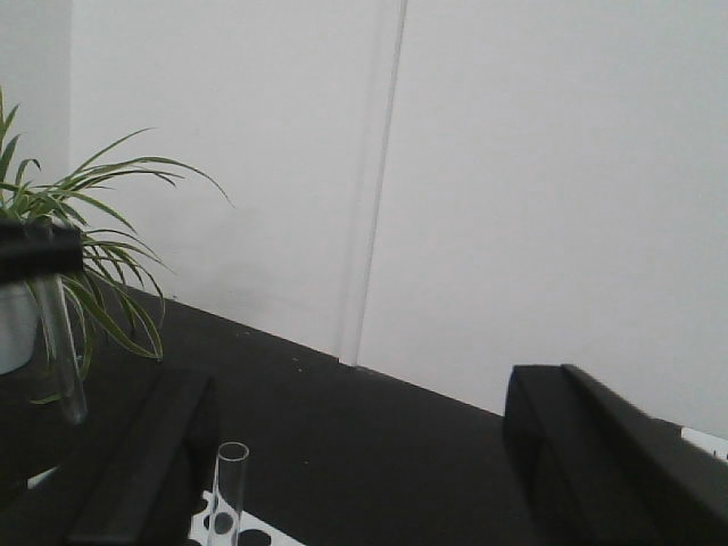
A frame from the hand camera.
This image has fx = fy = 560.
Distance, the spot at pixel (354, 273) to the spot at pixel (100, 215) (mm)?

Approximately 570 mm.

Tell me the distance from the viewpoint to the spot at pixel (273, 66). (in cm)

Approximately 90.5 cm.

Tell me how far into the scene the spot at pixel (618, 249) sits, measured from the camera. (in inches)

Approximately 27.7 in.

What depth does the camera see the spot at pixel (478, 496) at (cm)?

Approximately 61.4 cm.

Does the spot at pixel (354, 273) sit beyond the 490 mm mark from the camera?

Yes.

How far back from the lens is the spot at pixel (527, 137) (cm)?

Approximately 73.8 cm.

